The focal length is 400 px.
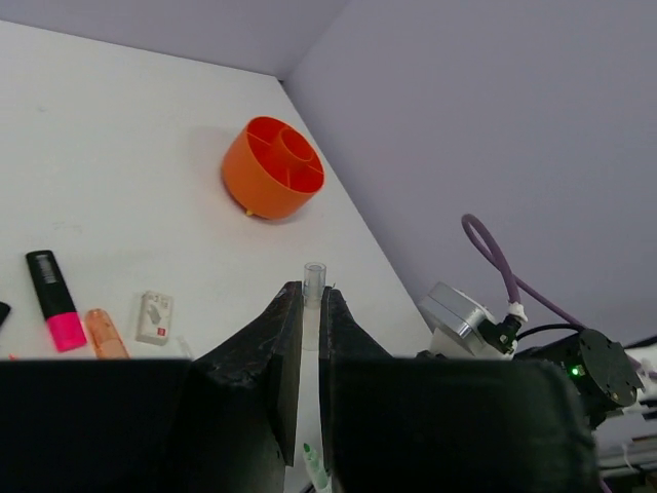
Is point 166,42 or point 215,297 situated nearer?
point 215,297

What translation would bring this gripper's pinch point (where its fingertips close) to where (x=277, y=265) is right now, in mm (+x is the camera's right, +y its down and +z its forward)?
(-72, 7, 475)

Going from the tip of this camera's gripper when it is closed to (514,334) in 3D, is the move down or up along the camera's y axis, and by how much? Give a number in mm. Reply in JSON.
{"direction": "down", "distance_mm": 38}

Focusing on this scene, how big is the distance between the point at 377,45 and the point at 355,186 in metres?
0.289

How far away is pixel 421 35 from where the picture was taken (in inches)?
29.78

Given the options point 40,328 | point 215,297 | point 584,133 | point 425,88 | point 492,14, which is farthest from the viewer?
point 425,88

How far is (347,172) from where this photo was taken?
2.976 ft

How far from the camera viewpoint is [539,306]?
2.403ft

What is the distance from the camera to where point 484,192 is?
749 millimetres

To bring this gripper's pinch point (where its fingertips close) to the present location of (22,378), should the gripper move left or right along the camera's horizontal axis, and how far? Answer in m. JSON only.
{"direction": "left", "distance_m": 0.019}

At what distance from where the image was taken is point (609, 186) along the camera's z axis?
2.087 ft

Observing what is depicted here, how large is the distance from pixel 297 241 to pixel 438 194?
1.019 ft

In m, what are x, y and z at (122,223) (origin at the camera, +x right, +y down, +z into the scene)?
(-0.248, -0.032, 0.483)

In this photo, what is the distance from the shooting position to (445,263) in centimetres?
82.0

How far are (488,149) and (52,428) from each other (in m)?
0.790

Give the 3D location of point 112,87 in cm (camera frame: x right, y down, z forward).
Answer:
(-31.4, -23.6, 57.9)

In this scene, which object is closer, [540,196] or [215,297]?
[215,297]

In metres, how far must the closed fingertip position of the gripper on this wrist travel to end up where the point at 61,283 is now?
0.353

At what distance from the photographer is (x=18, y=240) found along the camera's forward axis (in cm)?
39.8

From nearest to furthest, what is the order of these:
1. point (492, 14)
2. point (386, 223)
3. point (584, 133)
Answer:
point (584, 133) < point (492, 14) < point (386, 223)

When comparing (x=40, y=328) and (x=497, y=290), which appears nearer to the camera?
(x=40, y=328)

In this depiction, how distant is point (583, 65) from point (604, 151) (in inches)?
5.46

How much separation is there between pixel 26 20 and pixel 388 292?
0.697 meters

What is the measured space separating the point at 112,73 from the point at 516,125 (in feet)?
2.159

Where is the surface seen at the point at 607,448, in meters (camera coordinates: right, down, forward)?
(0.498, 0.354, 0.712)

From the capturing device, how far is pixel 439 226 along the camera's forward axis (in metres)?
0.810

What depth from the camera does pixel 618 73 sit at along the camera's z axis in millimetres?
602
